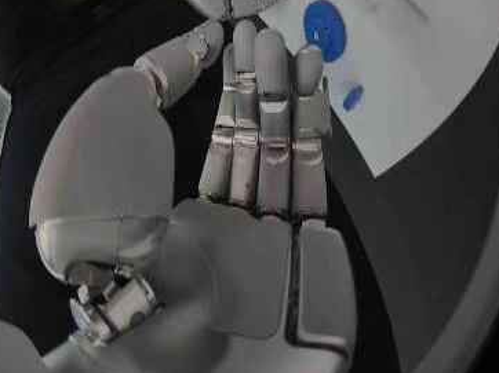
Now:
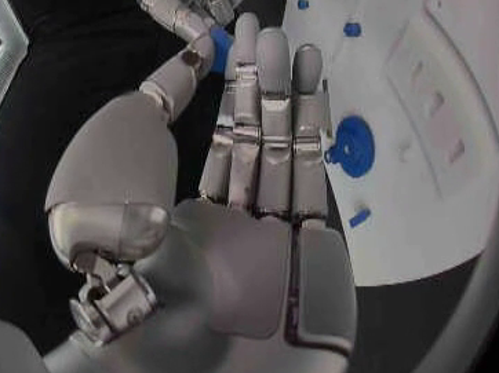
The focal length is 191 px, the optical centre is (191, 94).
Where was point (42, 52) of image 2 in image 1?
[25, 101]
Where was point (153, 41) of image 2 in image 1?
[128, 46]
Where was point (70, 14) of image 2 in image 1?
[44, 53]
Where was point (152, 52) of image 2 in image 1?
[128, 56]
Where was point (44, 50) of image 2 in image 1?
[27, 97]
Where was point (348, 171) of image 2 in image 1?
[325, 57]
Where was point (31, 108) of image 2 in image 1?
[27, 156]
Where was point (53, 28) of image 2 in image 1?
[30, 73]
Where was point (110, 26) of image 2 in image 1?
[84, 49]
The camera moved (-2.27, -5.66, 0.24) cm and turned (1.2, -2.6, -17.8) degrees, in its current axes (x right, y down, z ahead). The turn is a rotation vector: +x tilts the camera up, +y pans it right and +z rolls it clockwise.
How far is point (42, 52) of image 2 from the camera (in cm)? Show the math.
In image 1: (25, 101)
Lens distortion: too large to triangulate
Estimated depth ≈ 114.7 cm
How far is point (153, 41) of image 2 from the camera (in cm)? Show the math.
In image 1: (128, 46)
Lens distortion: too large to triangulate
Estimated depth ≈ 106.9 cm
